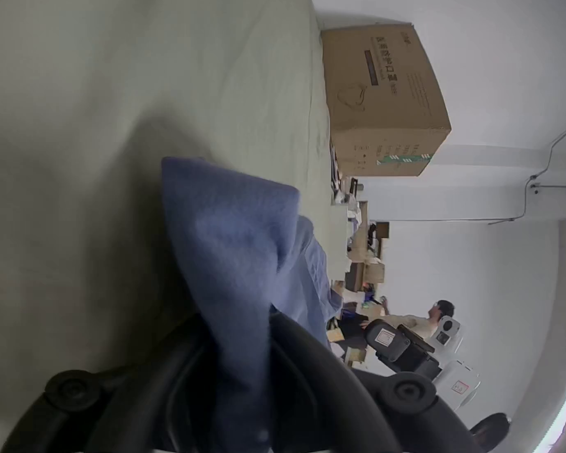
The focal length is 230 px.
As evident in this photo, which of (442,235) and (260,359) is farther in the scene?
(442,235)

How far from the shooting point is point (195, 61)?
88mm

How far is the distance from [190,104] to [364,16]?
1.21 meters

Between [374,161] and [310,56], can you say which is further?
[374,161]

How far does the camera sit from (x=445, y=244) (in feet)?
9.10

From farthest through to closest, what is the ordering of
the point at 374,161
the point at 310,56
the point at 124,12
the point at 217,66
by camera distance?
the point at 374,161
the point at 310,56
the point at 217,66
the point at 124,12

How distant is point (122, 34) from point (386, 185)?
3.39 meters

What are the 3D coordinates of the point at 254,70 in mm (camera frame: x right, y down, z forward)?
(-18, -121, 154)

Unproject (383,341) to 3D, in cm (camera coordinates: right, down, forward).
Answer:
(12.5, 14.1, 25.3)

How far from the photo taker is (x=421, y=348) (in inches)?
9.41

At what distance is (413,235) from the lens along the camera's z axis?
2.92m

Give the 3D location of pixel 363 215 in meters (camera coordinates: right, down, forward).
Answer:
(0.677, -0.080, 1.914)

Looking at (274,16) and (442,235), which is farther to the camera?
(442,235)

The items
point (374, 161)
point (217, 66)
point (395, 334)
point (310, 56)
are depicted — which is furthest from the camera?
point (374, 161)

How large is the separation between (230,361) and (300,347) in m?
0.03

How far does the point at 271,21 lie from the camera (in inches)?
7.37

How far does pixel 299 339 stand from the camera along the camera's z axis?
75 mm

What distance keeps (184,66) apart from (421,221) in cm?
343.8

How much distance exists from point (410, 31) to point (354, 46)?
320 mm

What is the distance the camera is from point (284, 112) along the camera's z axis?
0.24 metres

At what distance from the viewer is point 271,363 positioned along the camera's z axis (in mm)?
76

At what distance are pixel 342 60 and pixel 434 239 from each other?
2844 millimetres

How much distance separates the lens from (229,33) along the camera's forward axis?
0.11 meters
